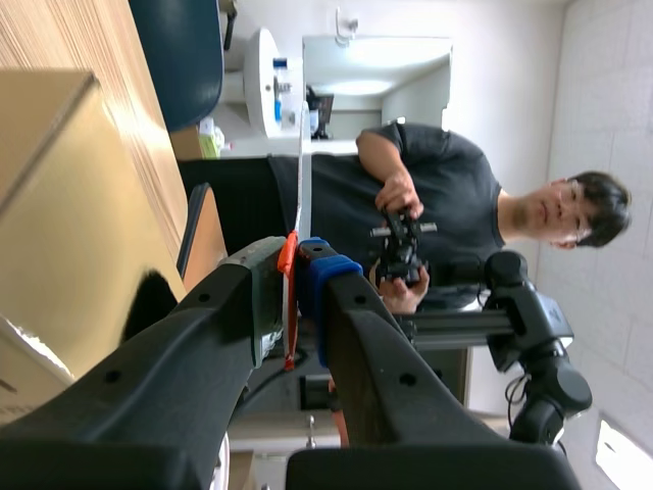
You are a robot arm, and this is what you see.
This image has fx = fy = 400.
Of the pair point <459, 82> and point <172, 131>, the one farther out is point <459, 82>.
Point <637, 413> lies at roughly 1.92 metres from the camera.
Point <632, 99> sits 1.89 metres from the camera.
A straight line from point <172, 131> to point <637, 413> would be 2.40 metres long.
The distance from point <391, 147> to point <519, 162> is 1.87 metres.
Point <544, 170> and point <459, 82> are 0.79 metres apart.
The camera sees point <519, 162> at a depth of 2.52 metres.
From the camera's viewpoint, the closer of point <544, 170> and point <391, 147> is point <391, 147>.
